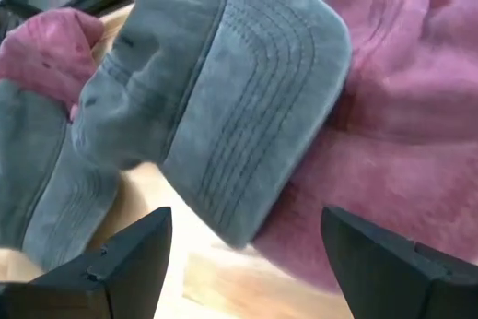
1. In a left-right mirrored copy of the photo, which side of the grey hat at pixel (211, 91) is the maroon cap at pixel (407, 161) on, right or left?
Left.
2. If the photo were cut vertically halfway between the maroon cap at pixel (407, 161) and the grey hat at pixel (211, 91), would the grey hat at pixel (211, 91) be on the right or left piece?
Left.
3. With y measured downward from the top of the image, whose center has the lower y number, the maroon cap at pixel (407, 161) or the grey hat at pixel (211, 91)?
The grey hat.
